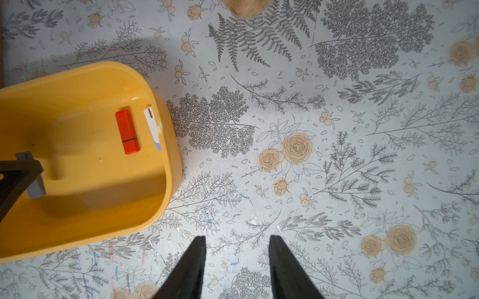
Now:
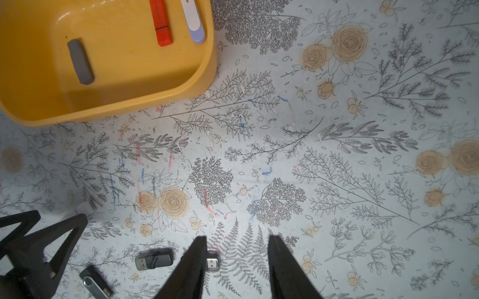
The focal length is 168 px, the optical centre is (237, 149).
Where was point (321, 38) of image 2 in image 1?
[273, 143]
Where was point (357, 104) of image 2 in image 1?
[308, 198]
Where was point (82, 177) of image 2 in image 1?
[53, 279]
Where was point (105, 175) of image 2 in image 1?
[77, 275]
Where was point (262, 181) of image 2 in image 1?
[231, 271]
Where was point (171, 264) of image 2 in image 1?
out of view
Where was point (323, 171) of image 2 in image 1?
hidden
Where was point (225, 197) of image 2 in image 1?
hidden
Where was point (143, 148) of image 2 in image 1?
[116, 247]
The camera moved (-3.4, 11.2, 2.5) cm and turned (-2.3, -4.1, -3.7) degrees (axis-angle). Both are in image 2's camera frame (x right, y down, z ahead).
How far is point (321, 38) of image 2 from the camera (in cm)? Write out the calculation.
In image 1: (273, 143)
Lens distortion: small, but non-square pixels can throw off triangulation
Depth by eye ~ 20.1 cm
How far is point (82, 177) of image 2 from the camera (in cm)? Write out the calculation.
In image 1: (53, 279)
Lens distortion: small, but non-square pixels can throw off triangulation
Depth by eye ~ 24.7 cm
